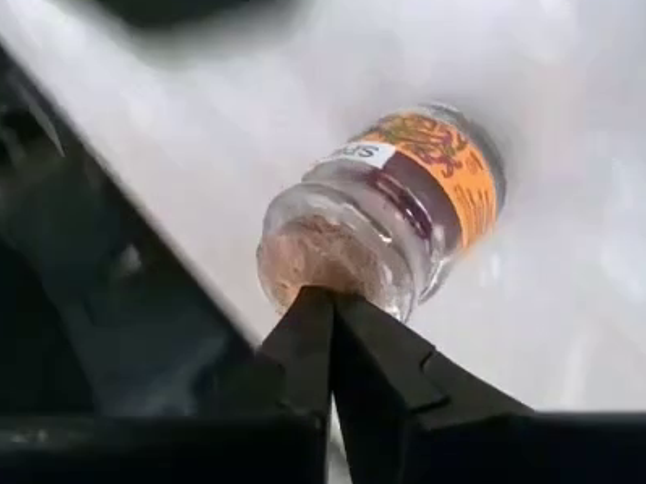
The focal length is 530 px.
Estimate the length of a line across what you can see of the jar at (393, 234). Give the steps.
True span: about 4.4 cm
Opposite edges: (320, 161), (443, 283)
Apparent span = sqrt((443 - 320)^2 + (283 - 161)^2) = 173 px
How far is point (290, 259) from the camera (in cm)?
11.8
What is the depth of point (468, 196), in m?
0.133
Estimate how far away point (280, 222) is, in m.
0.120
